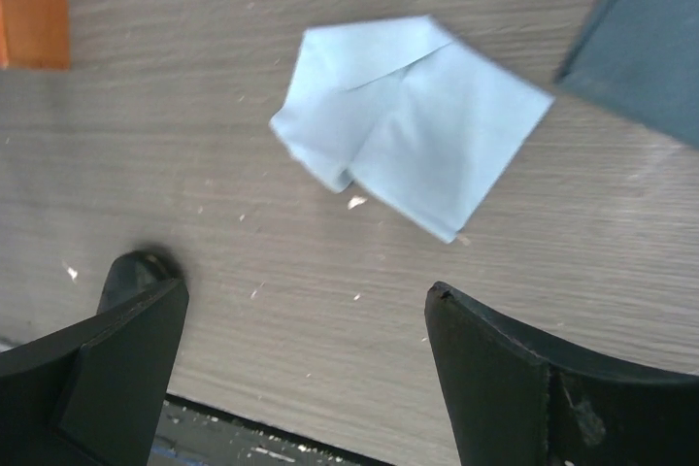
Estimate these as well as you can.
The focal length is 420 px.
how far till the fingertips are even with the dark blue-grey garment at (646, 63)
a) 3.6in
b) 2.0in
a)
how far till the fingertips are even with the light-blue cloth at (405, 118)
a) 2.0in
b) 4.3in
b)
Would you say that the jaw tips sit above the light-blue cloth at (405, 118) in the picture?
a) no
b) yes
a)
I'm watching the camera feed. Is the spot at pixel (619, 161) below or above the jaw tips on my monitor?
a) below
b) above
b)
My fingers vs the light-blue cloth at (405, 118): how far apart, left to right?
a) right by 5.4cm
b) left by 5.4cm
a)
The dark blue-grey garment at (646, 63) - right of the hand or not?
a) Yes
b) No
a)
